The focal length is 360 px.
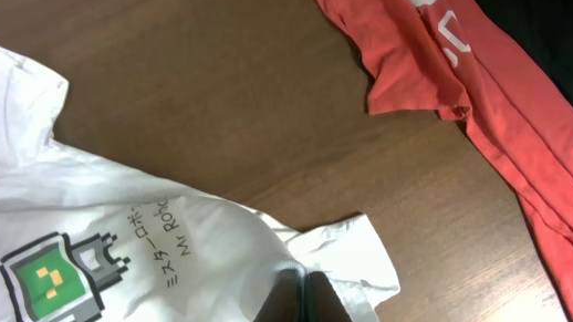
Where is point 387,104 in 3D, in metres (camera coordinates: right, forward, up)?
(0.119, 0.416, 0.066)

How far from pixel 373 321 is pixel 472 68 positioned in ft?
0.979

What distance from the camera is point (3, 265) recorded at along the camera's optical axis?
15.68 inches

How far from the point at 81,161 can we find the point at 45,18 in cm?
21.1

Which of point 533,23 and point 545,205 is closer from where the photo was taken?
point 545,205

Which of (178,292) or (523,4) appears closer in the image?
(178,292)

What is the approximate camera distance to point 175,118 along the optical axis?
43.2cm

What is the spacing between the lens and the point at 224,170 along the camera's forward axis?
1.354 feet

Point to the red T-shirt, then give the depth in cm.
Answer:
(525, 125), 38.8 cm

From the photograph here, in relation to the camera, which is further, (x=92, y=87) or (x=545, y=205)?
(x=92, y=87)

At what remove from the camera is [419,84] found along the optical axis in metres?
0.416

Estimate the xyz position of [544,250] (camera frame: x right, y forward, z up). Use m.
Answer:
(0.275, 0.368, -0.095)

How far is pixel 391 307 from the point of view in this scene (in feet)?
1.207

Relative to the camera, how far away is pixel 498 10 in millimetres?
429

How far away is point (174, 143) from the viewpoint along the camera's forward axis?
424 mm

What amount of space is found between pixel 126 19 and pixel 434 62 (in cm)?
39.1

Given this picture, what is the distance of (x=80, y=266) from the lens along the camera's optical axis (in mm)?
392

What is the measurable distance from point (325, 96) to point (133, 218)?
0.257 m

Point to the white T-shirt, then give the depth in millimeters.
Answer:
[27,169], 424 millimeters
